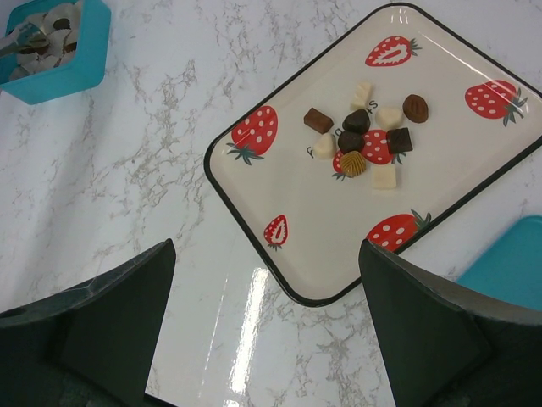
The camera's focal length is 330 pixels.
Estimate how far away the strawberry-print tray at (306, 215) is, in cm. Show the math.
Real span ≈ 35.3 cm
Edge pixels: (250, 237), (485, 56)
Span in the image = √((485 − 250)² + (237 − 56)²) = 297 px
Distance from the camera = focal length × real span / span in the image = 330 × 35.3 / 297 = 39.2 cm
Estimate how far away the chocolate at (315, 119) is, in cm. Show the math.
Real span ≈ 3.5 cm
Edge pixels: (306, 114), (329, 128)
Span in the image = √((329 − 306)² + (128 − 114)²) = 27 px
Distance from the camera = focal length × real span / span in the image = 330 × 3.5 / 27 = 42.8 cm
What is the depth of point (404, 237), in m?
0.362
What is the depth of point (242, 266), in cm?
41.5
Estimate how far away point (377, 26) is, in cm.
44.5
